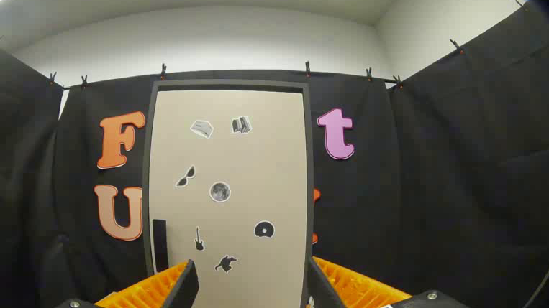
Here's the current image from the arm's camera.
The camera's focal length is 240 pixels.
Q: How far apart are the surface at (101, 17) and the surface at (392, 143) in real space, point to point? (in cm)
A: 262
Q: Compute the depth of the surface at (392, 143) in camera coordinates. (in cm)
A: 122
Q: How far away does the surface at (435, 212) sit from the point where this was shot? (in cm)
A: 90
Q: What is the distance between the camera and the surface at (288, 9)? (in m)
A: 1.67
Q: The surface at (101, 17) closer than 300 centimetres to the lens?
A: Yep.
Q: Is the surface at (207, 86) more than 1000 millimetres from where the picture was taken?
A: Nope.
